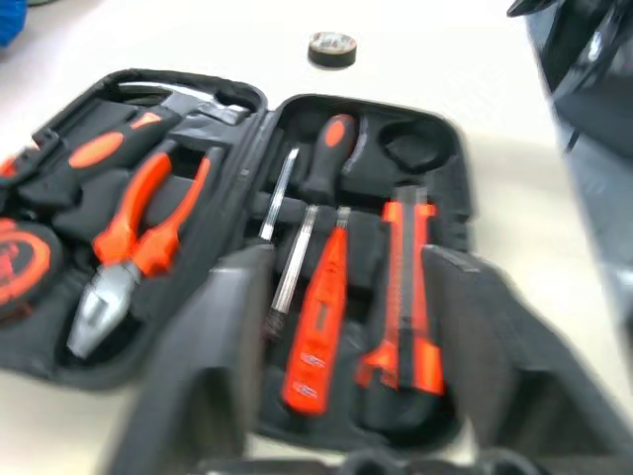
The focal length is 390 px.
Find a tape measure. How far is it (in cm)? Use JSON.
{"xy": [332, 49], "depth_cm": 39.0}
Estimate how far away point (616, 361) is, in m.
0.211
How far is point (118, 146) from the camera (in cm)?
25.3
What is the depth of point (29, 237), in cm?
21.1
